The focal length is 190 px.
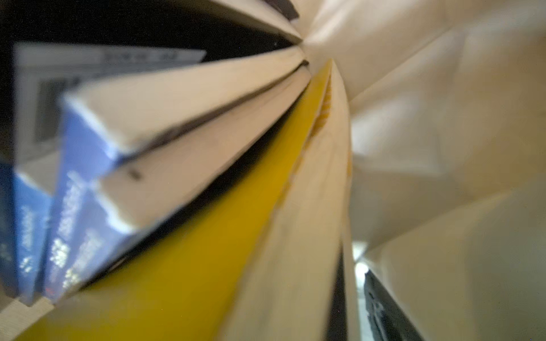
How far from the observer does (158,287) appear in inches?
1.75

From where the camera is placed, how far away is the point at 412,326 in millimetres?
66

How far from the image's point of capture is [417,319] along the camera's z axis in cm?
6.4

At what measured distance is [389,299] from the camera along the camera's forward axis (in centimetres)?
7.7

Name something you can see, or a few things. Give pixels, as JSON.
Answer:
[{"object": "yellow cover", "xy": [192, 266]}]

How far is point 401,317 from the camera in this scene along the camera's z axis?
2.79 inches

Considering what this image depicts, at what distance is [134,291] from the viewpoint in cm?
4.5

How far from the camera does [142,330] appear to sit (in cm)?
3.9
